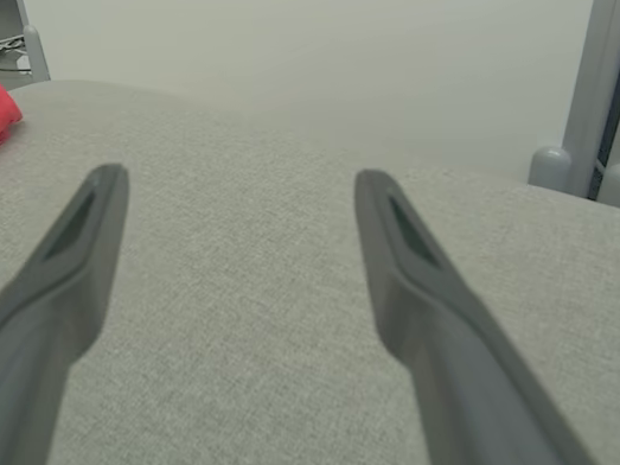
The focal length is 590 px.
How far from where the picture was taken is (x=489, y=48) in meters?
0.621

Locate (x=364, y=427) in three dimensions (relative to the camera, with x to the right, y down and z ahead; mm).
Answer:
(20, 73, 234)

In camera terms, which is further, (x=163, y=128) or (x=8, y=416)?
(x=163, y=128)

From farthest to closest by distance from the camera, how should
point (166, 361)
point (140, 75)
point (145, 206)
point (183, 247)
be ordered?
point (140, 75) → point (145, 206) → point (183, 247) → point (166, 361)

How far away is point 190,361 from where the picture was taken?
258 mm

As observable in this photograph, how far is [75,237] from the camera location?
88mm

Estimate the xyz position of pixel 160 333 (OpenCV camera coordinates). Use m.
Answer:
(-0.069, 0.046, 0.270)

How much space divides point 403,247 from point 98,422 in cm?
18.9

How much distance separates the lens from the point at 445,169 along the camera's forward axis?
0.411 metres

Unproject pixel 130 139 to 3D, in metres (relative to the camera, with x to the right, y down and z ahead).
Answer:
(-0.140, -0.072, 0.436)

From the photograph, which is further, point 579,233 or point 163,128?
point 163,128

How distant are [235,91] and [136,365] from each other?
65.5 cm

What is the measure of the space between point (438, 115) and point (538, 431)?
26.13 inches

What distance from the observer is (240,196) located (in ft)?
1.194

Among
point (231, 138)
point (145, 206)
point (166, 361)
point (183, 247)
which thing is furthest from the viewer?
point (231, 138)

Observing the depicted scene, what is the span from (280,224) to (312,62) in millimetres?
467

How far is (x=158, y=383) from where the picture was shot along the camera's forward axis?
24.8 centimetres

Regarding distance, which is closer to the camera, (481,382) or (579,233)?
(481,382)

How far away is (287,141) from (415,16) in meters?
0.298

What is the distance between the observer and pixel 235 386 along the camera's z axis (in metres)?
0.248

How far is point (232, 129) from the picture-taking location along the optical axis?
1.492 ft

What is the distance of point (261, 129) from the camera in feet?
1.495

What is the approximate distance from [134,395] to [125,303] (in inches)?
2.16
